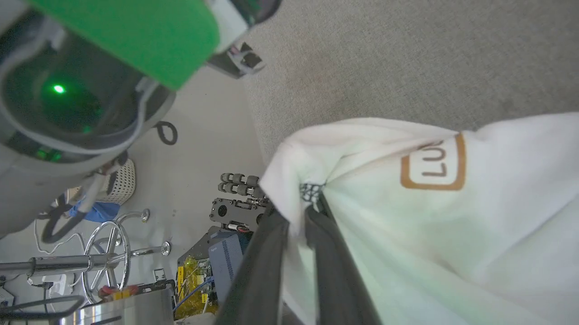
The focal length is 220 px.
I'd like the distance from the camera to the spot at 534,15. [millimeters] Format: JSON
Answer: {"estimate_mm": 137}
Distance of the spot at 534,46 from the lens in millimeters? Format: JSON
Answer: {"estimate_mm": 134}
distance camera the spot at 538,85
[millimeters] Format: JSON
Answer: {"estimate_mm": 130}
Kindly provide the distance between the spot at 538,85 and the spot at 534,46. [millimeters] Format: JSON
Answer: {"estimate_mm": 28}
